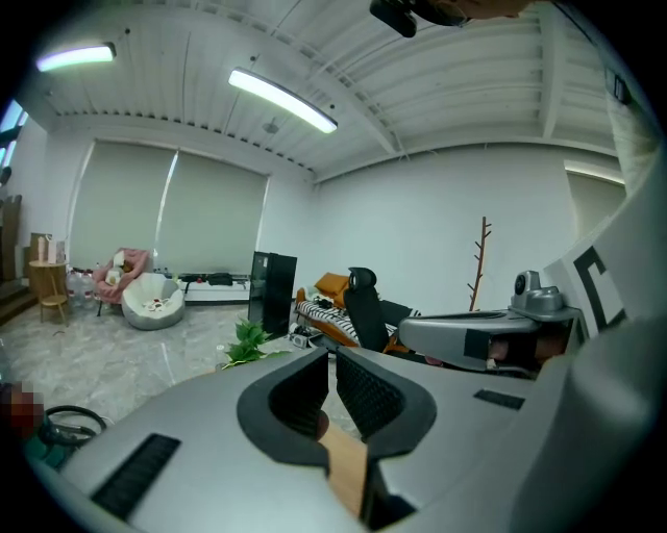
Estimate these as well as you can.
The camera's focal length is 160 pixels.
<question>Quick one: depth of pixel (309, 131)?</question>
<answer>About 1.92 meters.</answer>
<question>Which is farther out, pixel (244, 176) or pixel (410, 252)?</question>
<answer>Pixel (244, 176).</answer>
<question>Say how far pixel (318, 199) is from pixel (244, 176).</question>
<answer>About 1.58 meters.</answer>
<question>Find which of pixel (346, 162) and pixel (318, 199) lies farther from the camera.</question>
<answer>Pixel (318, 199).</answer>
